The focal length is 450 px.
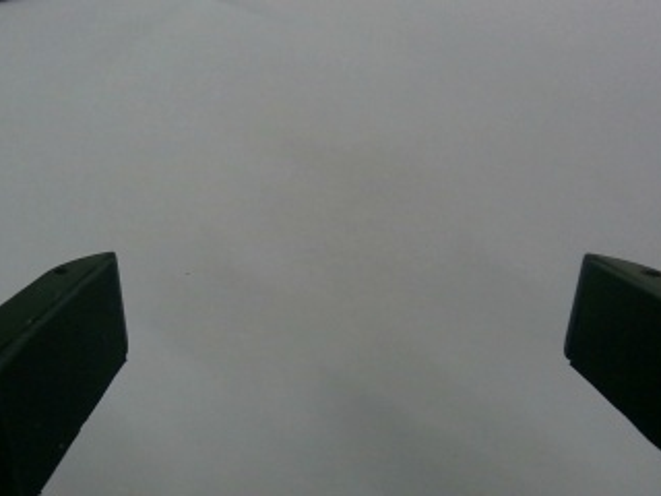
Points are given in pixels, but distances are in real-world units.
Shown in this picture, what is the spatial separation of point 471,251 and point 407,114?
0.080 meters

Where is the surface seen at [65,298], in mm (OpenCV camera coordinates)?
(-42, 8, 68)

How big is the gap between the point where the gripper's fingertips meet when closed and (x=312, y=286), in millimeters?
72

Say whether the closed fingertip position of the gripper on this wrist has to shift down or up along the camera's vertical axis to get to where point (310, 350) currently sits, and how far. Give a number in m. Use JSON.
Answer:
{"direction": "down", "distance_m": 0.032}

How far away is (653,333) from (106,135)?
23.2 centimetres

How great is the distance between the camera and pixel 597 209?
204 mm

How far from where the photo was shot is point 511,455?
0.512ft

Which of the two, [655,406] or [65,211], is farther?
[65,211]

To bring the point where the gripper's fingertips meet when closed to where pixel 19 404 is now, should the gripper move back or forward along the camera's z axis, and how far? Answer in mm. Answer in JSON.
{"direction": "back", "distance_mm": 56}

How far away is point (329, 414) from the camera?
160mm

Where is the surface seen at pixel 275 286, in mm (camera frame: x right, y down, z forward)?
(-23, 16, 183)

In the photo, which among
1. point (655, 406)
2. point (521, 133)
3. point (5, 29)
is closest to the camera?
point (655, 406)

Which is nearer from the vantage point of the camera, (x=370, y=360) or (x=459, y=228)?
(x=370, y=360)

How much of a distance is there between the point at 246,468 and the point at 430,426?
2.56 inches

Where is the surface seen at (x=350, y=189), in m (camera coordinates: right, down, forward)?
(0.009, -0.027, 0.206)

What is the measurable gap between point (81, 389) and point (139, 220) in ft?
0.451

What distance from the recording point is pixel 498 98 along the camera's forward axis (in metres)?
0.235

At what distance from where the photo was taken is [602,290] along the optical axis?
0.284 feet

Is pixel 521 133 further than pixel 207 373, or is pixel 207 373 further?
pixel 521 133

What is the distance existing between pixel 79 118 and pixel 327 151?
13.2 centimetres

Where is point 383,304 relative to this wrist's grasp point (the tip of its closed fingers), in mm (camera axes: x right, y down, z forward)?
(19, 16, 67)

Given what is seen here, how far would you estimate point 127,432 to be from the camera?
6.09 inches

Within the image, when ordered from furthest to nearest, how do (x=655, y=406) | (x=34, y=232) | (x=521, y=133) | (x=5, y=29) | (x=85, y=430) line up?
1. (x=5, y=29)
2. (x=521, y=133)
3. (x=34, y=232)
4. (x=85, y=430)
5. (x=655, y=406)

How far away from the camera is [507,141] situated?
221 millimetres

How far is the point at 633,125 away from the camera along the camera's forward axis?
22.7 cm

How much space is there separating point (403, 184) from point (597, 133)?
3.97 inches

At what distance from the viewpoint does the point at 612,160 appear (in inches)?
8.53
